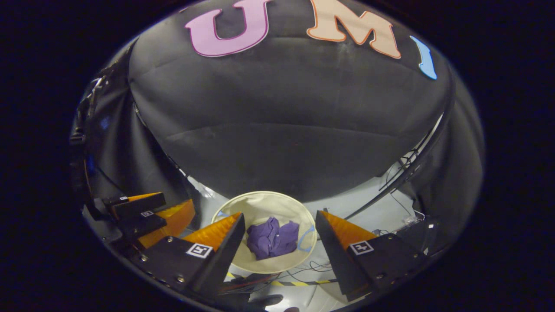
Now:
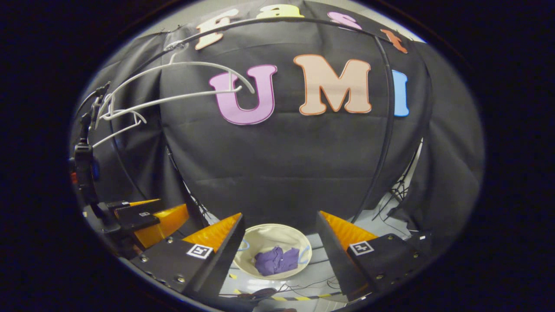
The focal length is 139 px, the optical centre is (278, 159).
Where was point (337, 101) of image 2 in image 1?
[359, 34]
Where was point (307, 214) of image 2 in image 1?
[310, 175]
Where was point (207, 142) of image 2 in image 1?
[177, 86]
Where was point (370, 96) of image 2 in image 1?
[397, 44]
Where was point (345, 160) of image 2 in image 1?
[367, 110]
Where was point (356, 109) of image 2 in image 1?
[383, 50]
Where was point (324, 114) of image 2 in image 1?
[342, 44]
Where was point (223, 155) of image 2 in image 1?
[196, 99]
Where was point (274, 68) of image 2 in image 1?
out of view
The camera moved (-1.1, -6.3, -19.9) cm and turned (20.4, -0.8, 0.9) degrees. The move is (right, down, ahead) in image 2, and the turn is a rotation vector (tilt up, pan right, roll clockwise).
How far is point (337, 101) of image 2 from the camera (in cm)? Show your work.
Match in image 1: (359, 34)
Lens distortion: too large to triangulate
Depth by eye ≈ 49.0 cm
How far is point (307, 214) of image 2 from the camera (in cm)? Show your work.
Match in image 1: (310, 175)
Lens distortion: too large to triangulate
Depth by eye ≈ 81.1 cm
